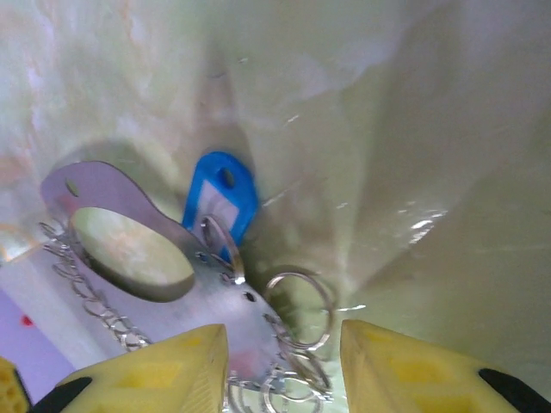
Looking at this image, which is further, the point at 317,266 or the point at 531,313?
the point at 317,266

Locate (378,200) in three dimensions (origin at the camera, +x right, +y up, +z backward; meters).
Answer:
(0.021, 0.001, -0.071)

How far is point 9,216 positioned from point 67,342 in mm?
246

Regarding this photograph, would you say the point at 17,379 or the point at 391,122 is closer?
the point at 391,122

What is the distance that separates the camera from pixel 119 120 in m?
0.109

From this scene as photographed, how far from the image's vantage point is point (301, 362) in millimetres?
119

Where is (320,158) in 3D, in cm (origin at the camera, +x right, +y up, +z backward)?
(0.9, 1.1, -7.4)

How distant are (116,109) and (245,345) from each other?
0.314ft

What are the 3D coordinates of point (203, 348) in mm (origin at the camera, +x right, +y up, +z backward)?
(-17, -32, -76)

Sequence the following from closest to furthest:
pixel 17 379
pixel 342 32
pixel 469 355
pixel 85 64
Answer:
1. pixel 342 32
2. pixel 469 355
3. pixel 85 64
4. pixel 17 379

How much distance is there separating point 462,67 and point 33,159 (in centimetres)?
19.5

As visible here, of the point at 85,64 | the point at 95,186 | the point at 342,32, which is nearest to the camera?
the point at 342,32

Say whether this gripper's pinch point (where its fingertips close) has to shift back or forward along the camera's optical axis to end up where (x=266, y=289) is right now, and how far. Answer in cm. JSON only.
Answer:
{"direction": "forward", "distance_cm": 1.8}

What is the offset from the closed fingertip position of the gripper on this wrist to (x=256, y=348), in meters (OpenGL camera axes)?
(-0.010, -0.017, -0.033)

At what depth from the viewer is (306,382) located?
12.2cm

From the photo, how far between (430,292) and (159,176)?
0.088m

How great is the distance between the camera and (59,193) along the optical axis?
16.6 centimetres

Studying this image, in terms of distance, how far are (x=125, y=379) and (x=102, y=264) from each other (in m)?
0.144

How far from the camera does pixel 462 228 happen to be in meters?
0.064

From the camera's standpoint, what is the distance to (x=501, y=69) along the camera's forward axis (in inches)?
1.91

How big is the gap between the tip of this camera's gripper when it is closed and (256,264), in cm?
2.5

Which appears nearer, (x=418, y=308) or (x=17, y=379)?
(x=418, y=308)

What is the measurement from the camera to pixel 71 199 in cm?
16.2

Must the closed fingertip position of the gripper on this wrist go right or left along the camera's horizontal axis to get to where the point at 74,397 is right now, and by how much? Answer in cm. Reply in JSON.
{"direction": "left", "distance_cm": 3.8}

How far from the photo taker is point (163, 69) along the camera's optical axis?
0.284 ft

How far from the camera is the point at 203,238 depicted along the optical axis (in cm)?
11.1
